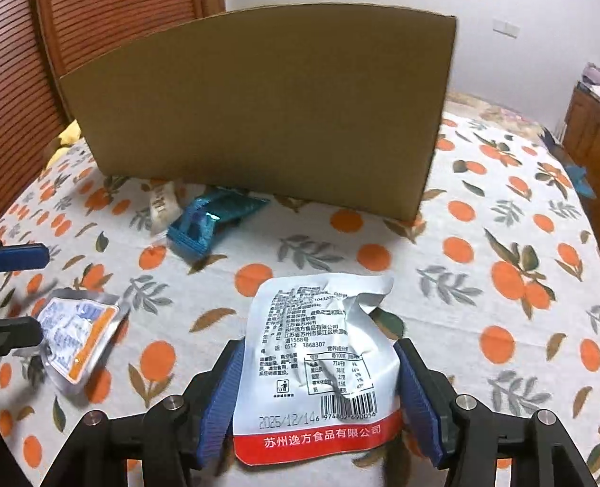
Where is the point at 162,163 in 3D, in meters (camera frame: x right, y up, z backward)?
(-0.109, 0.065, -0.209)

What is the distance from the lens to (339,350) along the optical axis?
0.100m

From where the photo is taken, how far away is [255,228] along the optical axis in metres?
0.176

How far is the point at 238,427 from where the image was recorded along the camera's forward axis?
0.088 meters

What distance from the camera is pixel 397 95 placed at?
0.114 metres

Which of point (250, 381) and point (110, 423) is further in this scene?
point (250, 381)

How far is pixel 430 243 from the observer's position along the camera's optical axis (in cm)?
15.8

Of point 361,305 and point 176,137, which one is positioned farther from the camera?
point 176,137

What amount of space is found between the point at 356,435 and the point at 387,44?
154 mm

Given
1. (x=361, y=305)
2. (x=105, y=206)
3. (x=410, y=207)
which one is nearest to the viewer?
(x=361, y=305)

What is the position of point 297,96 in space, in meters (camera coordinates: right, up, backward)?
(-0.002, 0.074, -0.134)

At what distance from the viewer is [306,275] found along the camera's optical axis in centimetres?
13.9

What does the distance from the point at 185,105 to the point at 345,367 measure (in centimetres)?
16.9

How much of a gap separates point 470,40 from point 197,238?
2057 millimetres

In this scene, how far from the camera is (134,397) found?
109mm

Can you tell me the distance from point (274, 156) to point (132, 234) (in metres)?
0.115

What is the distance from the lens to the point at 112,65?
0.142 metres
